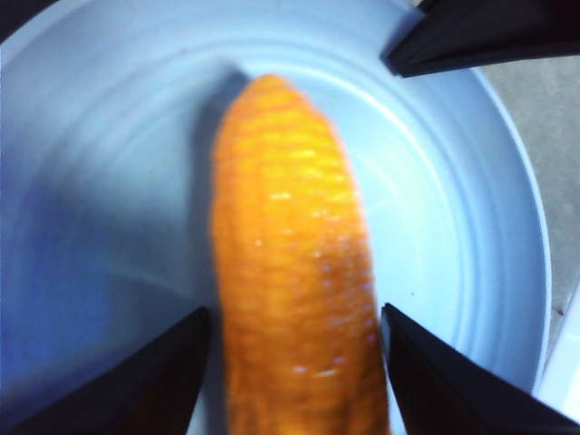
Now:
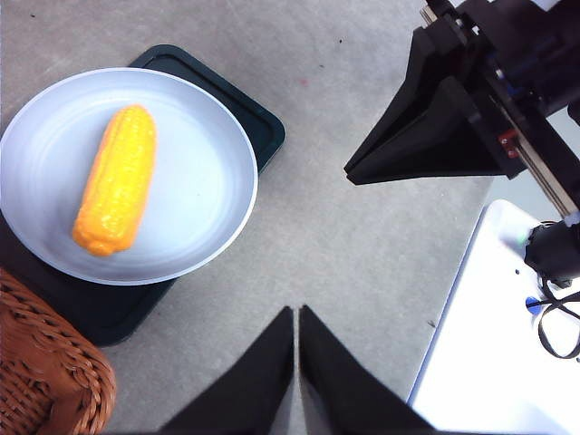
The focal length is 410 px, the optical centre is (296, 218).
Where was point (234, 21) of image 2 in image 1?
out of view
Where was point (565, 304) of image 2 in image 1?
out of view
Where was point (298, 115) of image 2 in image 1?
out of view
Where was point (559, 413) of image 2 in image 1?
out of view
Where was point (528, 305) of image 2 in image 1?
out of view
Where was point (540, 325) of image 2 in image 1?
out of view
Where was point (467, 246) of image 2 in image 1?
out of view
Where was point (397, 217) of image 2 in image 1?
[528, 129]
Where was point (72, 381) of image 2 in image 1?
out of view
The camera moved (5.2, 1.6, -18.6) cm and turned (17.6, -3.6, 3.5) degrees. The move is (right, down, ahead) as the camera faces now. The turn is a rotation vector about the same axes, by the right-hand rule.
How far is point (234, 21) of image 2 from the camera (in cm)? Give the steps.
Same point in image 1: out of view, so can't triangulate
Depth by eye ≈ 47.9 cm
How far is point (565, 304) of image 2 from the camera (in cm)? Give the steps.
Same point in image 1: out of view, so can't triangulate
Depth by eye ≈ 45.2 cm
